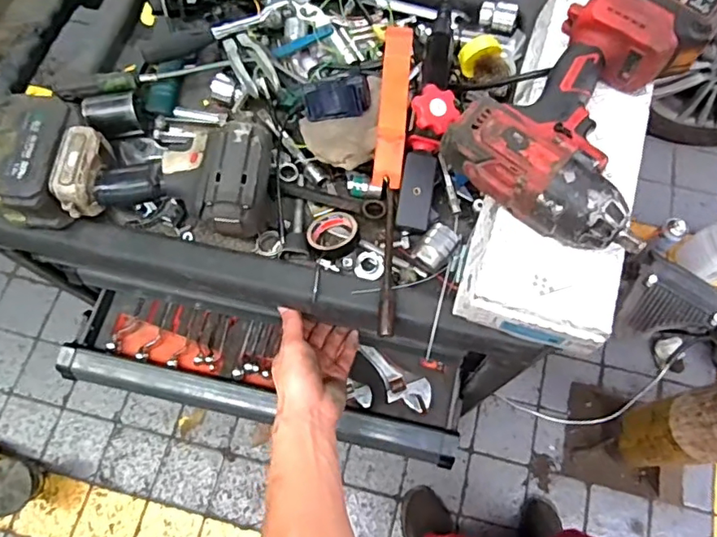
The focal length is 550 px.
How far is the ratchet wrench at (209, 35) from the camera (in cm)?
67.0
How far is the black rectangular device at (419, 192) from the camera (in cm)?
59.6
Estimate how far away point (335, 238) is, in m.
0.583
